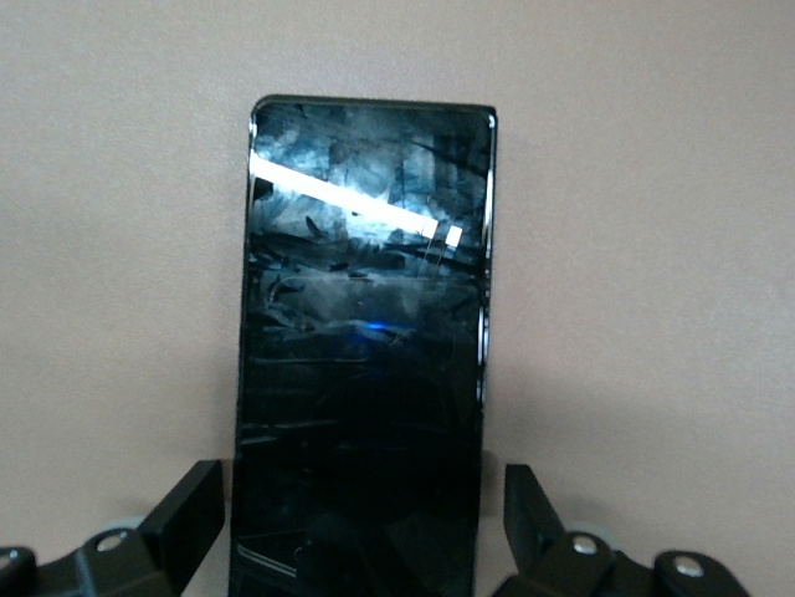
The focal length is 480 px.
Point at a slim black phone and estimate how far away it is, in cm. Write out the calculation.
Location: (368, 270)
Endpoints: (241, 345), (485, 357)
Size in pixels = sqrt((485 - 241)^2 + (357 - 345)^2) = 244 px
Real size: about 7.0 cm
Depth = focal length * real size / size in pixels = 480 * 7.0 / 244 = 13.8 cm
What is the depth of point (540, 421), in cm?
15.2
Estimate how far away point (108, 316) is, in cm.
14.7
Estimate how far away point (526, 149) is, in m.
0.150
